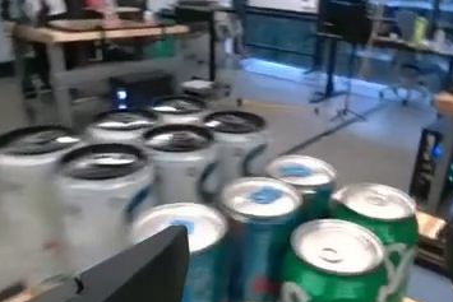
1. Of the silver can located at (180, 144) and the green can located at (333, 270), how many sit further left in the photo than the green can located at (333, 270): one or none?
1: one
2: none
1
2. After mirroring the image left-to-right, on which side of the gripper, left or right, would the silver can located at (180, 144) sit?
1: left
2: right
2
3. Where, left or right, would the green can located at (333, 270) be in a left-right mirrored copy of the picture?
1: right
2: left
2
